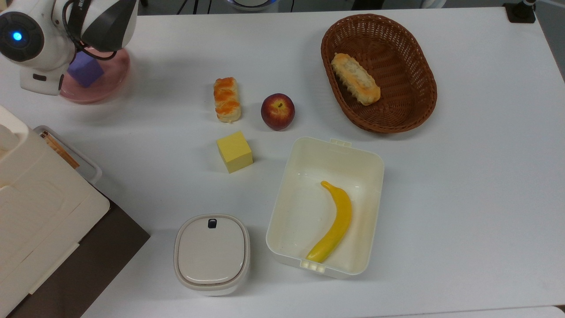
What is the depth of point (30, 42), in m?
0.580
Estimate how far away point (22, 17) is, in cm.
56.9
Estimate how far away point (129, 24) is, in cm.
65.8
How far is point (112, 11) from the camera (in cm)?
63.2
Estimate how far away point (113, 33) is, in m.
0.643
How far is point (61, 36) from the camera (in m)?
0.652
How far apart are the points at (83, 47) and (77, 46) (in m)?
0.038
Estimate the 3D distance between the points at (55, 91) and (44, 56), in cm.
14.7
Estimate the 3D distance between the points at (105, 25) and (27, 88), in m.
0.220
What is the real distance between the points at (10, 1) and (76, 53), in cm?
19.4
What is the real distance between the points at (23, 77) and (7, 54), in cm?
14.3
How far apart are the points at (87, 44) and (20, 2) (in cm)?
28.8
